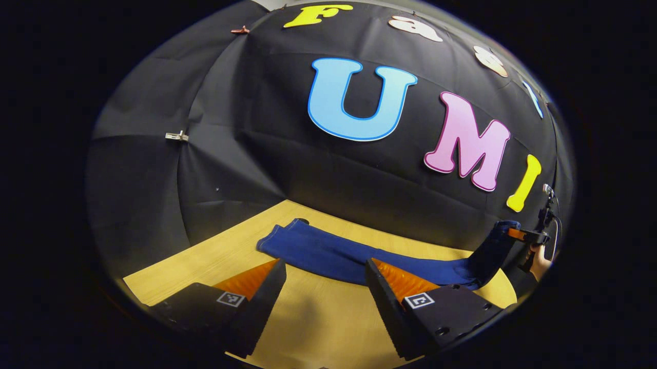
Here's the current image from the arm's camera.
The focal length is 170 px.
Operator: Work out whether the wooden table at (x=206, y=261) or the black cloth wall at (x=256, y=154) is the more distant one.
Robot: The black cloth wall
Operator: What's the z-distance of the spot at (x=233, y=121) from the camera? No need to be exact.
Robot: 527 mm
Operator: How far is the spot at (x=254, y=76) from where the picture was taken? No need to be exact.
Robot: 448 mm
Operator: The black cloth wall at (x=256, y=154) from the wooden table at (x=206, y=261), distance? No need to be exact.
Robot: 479 mm
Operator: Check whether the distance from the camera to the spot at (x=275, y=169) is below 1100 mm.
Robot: Yes
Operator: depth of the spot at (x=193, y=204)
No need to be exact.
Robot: 572 mm
